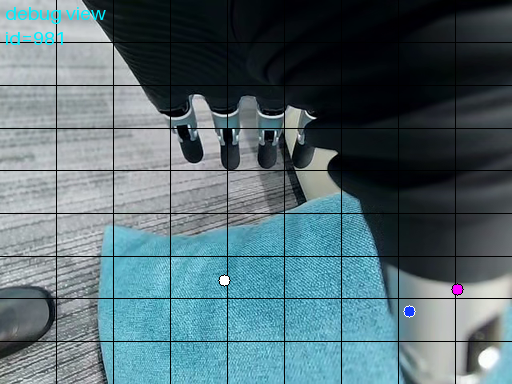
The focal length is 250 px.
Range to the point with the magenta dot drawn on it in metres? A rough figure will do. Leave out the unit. 0.06
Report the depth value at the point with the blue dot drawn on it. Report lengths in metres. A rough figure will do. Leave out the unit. 0.07
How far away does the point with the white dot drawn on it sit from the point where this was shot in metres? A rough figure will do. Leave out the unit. 0.19
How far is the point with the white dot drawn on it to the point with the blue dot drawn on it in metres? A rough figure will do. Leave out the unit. 0.14
